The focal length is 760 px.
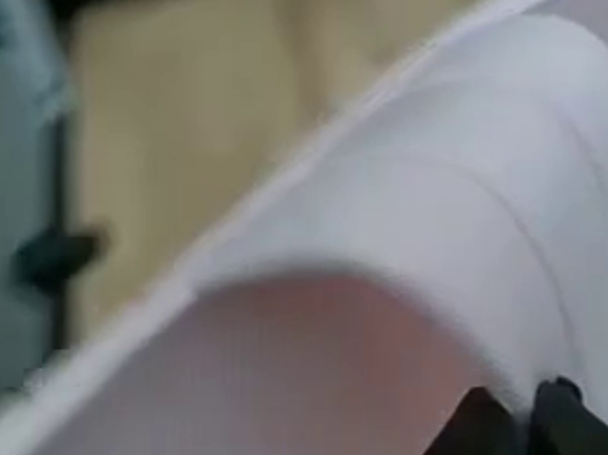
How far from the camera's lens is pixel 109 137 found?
23.01 inches

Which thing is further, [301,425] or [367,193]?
[301,425]

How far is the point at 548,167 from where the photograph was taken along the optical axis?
120 mm

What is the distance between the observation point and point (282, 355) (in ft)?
0.471

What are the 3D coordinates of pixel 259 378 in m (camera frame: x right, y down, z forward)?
(-0.008, 0.029, 0.144)

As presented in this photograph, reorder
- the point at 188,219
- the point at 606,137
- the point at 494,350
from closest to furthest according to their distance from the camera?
the point at 494,350 < the point at 606,137 < the point at 188,219

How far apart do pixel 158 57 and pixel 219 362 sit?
19.88 inches

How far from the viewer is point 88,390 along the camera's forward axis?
140mm

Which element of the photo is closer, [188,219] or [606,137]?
[606,137]

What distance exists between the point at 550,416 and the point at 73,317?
0.456 meters

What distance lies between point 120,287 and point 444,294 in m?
0.432

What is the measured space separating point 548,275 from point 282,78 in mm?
475

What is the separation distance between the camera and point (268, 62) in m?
0.584

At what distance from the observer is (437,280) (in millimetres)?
102

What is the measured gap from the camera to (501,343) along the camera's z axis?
101 mm

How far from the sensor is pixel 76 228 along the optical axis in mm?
545

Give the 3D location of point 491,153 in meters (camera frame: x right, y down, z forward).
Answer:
(0.030, -0.012, 0.118)

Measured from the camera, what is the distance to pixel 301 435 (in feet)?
0.477

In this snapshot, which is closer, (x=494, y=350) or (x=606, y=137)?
(x=494, y=350)

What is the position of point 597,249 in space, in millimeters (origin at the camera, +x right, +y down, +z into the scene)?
(50, 4, 123)

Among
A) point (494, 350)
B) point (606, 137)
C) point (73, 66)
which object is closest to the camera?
point (494, 350)
